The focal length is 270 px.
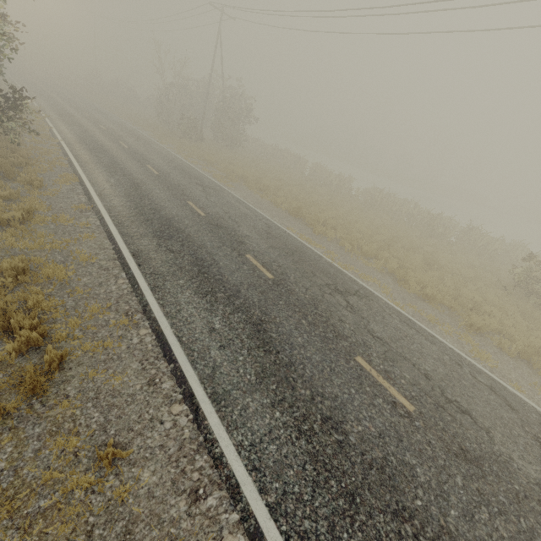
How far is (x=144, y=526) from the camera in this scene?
11.0 ft

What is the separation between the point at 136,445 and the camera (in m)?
4.06

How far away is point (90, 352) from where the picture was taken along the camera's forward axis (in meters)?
5.18

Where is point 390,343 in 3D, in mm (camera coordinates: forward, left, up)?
(7324, -3239, -1980)

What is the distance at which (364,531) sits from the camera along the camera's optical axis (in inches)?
145

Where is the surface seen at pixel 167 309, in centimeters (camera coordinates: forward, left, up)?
(642, 244, -93)

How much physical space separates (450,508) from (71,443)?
5.71 m

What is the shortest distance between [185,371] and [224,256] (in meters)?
4.60

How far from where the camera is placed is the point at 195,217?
1127cm

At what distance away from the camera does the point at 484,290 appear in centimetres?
1319

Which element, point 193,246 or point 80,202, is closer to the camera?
point 193,246

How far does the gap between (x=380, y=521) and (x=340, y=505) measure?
59 cm

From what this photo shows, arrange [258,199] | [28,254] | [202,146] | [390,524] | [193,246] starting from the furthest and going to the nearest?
[202,146], [258,199], [193,246], [28,254], [390,524]

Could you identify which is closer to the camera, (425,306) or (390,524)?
(390,524)

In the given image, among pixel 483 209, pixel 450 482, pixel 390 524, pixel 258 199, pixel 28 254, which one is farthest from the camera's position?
pixel 483 209

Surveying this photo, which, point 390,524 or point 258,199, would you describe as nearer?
point 390,524

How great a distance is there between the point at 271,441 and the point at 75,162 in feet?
52.2

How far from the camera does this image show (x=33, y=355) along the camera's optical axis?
484 cm

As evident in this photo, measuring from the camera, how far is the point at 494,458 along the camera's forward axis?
5090mm

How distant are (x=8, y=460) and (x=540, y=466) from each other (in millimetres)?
8909

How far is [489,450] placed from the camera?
17.2ft

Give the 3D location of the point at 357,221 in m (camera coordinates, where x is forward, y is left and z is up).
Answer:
(17.23, -5.52, 3.10)
